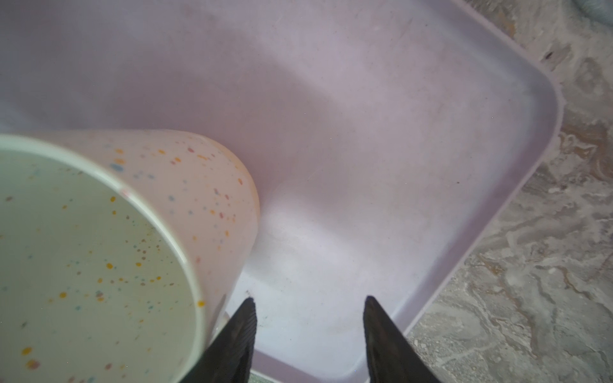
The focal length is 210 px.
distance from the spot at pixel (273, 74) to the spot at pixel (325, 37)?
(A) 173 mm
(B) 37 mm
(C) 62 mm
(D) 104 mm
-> (B)
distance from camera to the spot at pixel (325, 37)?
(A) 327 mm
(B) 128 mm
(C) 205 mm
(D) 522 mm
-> (B)
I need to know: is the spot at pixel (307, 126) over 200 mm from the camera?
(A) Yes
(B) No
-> (B)
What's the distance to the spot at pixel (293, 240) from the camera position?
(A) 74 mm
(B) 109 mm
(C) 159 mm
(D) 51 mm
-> (C)
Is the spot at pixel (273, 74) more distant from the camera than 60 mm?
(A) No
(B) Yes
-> (B)
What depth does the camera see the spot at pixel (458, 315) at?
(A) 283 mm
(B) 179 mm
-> (B)
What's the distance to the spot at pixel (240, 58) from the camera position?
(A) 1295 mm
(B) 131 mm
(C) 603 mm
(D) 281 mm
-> (B)
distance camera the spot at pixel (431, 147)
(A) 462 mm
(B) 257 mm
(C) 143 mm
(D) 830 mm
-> (C)
